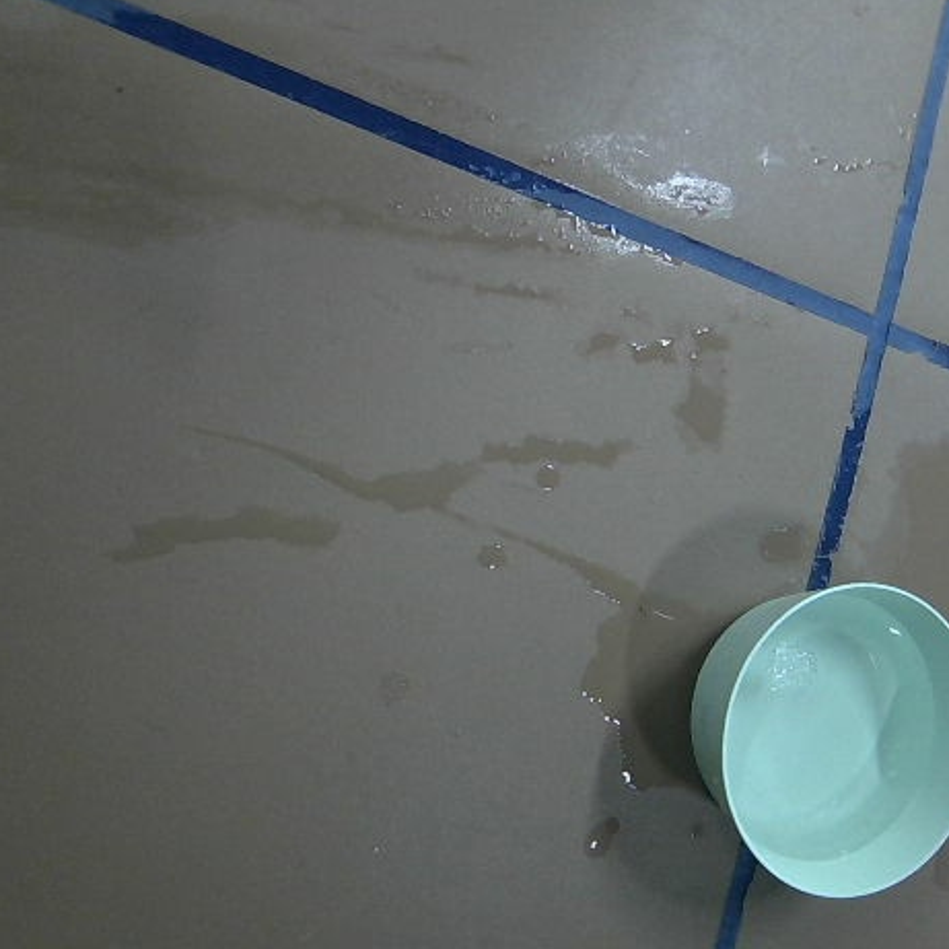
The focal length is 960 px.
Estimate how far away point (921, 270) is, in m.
0.428
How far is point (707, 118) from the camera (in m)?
0.394
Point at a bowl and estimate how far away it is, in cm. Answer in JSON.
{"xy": [836, 700], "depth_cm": 40.2}
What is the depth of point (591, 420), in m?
0.376
